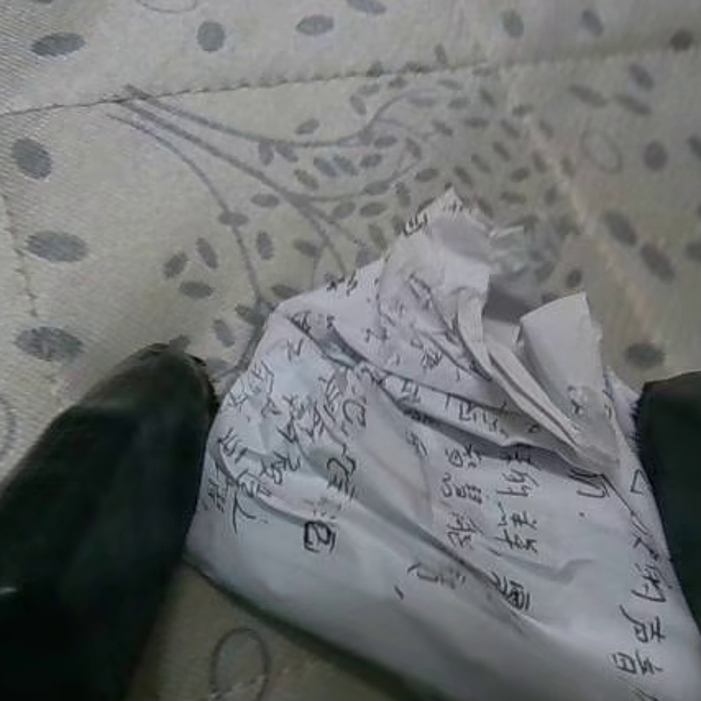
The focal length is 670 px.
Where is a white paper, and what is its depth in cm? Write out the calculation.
Pixel: (426, 493)
Edge pixels: (415, 686), (608, 371)
Size in pixels = sqrt((608 - 415)^2 + (686 - 371)^2) = 369 px
Physical size ≈ 5.1 cm
Distance = focal length * physical size / size in pixels = 670 * 5.1 / 369 = 9.3 cm
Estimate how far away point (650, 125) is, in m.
0.137
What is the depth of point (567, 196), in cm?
12.9
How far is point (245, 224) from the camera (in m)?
0.113
